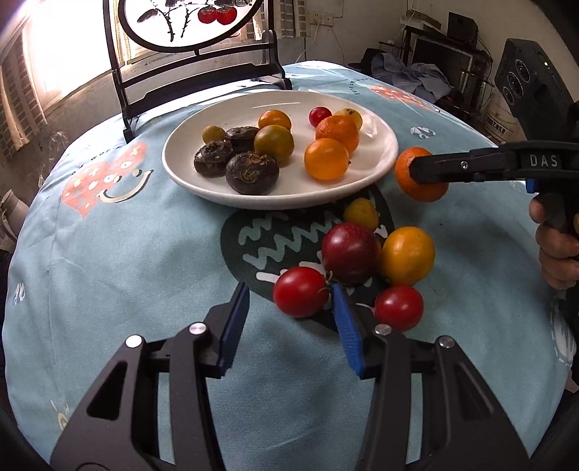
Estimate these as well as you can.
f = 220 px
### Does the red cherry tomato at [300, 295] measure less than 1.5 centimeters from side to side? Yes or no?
no

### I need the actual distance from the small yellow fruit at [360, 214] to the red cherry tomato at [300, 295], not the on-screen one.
around 7.7 centimeters

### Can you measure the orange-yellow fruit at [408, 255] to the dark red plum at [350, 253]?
around 3.8 centimeters

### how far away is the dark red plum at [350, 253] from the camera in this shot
around 12.3 centimeters

